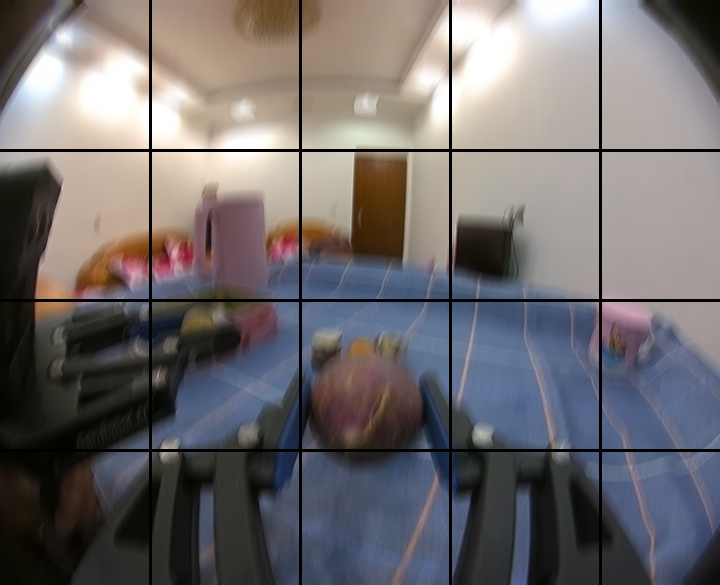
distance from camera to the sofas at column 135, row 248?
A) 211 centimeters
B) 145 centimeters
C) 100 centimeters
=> A
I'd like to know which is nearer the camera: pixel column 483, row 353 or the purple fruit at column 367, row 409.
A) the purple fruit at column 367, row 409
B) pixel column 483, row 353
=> A
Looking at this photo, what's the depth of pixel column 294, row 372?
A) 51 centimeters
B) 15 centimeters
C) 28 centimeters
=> C
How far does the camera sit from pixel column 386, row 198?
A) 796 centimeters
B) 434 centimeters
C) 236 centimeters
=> B
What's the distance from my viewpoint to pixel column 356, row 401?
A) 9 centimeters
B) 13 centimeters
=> A
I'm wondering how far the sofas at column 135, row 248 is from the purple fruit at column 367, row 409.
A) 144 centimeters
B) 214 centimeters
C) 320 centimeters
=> C
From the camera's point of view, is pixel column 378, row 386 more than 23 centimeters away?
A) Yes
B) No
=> B
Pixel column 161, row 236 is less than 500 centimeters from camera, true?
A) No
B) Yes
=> B
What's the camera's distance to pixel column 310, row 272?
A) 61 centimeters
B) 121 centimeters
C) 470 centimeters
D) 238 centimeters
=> A
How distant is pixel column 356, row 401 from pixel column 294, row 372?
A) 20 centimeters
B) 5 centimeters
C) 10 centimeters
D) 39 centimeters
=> A
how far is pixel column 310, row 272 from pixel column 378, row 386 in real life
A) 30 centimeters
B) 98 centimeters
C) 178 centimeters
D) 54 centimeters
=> D
